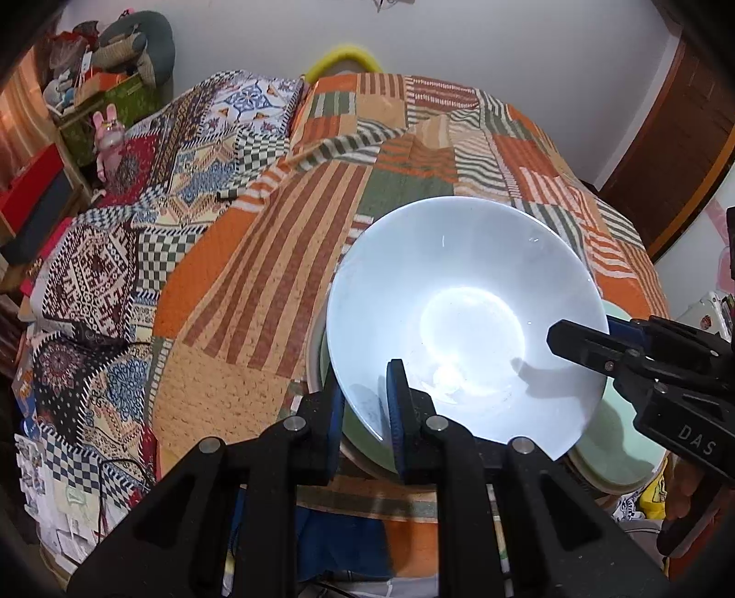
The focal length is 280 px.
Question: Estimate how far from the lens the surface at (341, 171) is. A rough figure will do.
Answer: about 33 cm

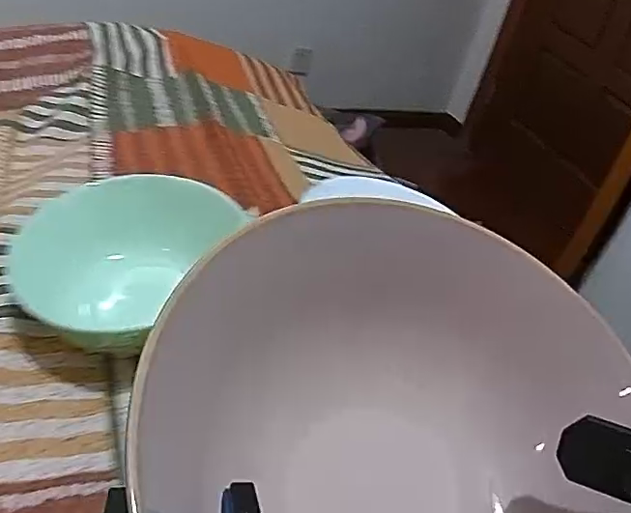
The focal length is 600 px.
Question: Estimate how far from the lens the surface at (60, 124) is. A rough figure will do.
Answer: about 55 cm

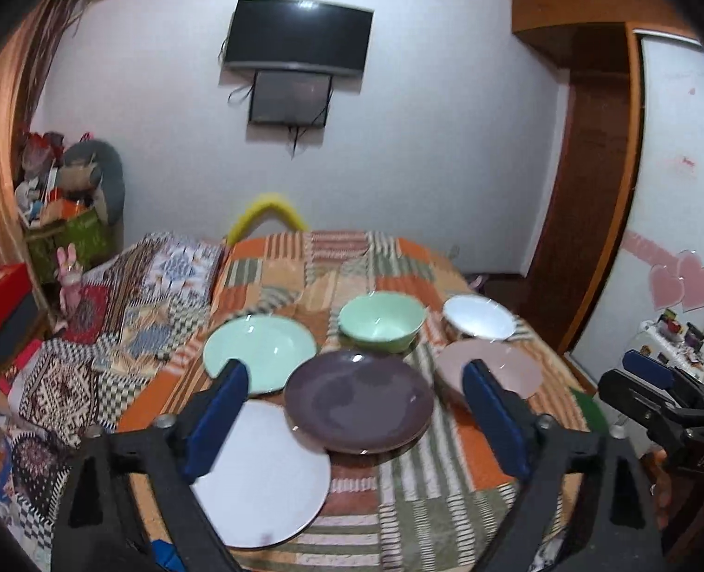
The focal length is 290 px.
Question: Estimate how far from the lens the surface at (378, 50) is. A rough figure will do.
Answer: about 117 cm

